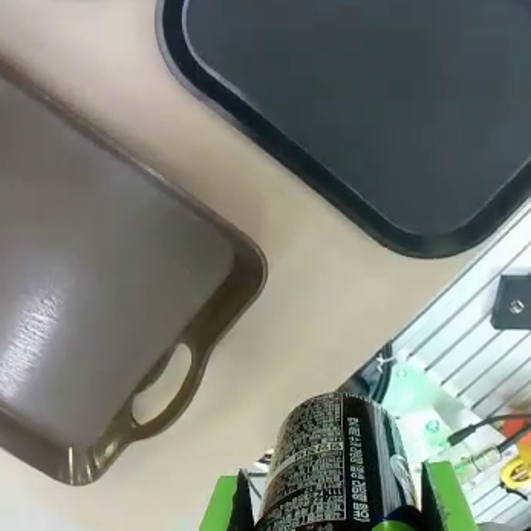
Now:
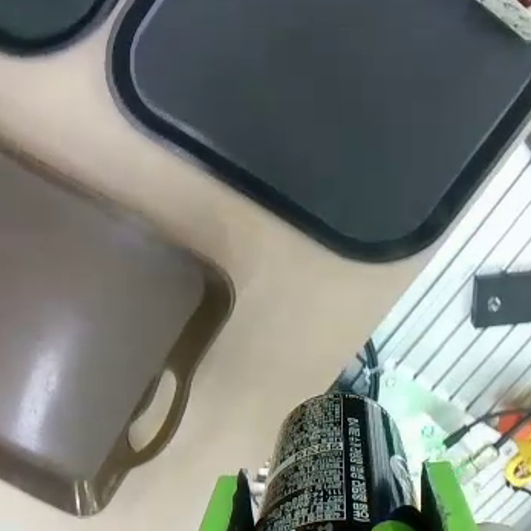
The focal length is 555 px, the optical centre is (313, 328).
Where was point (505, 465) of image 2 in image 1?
[502, 467]
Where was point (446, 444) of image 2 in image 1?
[450, 442]
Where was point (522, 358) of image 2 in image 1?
out of view
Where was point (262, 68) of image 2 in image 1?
[326, 35]
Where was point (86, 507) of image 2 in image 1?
[80, 475]
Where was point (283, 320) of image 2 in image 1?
[312, 305]
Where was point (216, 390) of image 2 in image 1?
[230, 370]
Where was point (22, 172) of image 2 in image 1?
[47, 117]
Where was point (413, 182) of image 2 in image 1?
[467, 177]
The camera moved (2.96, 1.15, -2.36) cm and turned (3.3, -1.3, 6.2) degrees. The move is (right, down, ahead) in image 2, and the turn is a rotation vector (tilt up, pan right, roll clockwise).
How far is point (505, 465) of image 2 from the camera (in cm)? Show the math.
Match in image 1: (502, 467)
Lens distortion: too large to triangulate
Depth by eye ~ 68.6 cm
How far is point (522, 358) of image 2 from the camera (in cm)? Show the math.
Match in image 1: out of view, so can't triangulate
Depth by eye ~ 64.6 cm
